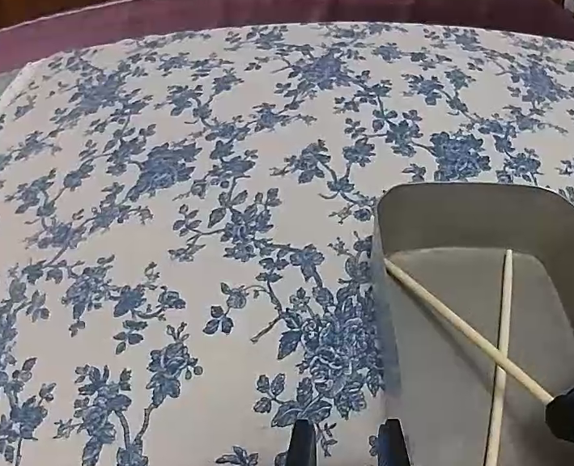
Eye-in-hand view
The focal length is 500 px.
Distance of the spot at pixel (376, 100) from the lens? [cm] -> 43.6 cm
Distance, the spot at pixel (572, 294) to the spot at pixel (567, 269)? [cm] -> 1.7 cm
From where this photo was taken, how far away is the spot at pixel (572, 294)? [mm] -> 257 mm
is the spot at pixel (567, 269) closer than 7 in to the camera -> no
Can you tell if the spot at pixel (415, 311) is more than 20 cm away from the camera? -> yes
